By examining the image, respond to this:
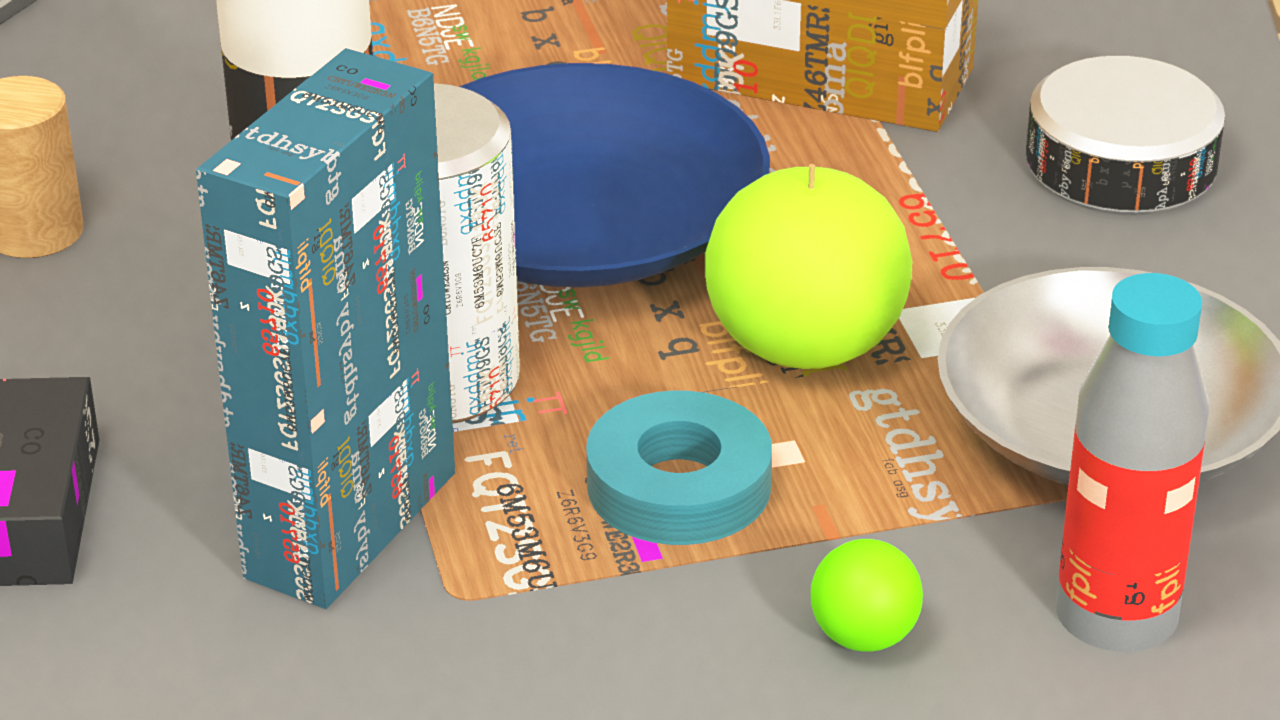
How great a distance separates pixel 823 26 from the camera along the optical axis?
1281 millimetres

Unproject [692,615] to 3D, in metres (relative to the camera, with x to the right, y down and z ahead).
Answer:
(0.019, 0.093, 1.030)

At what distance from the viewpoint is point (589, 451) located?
3.527 feet

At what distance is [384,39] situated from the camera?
53.64 inches

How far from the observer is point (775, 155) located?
50.30 inches

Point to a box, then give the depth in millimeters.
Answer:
(331,321), 973 millimeters

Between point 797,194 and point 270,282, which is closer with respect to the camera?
point 270,282

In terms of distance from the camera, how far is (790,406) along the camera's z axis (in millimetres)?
1128

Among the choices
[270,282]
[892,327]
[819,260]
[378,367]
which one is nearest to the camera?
[270,282]

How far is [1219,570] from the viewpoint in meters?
1.048

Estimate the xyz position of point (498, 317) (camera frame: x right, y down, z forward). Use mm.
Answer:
(-55, -16, 1100)

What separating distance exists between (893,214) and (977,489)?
0.118 metres

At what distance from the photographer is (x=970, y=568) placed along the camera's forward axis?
1.050 metres

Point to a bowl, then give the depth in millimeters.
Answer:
[617,169], 1261 millimeters

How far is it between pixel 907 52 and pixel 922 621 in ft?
1.115

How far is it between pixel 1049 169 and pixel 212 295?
0.430 meters

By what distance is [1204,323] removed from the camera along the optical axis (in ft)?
3.726

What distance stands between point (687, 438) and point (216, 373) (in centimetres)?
19.9
